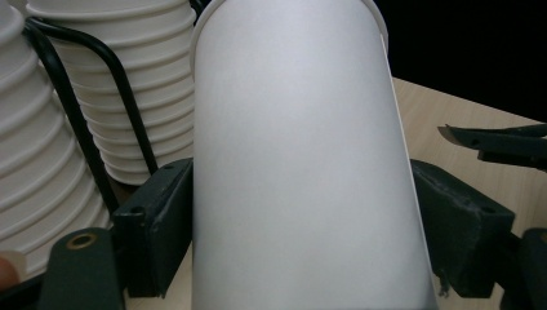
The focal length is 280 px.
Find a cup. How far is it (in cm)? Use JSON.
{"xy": [297, 160], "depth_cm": 6.7}
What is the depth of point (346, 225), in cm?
6.5
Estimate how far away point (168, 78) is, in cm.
16.6
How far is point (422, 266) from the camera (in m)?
0.07
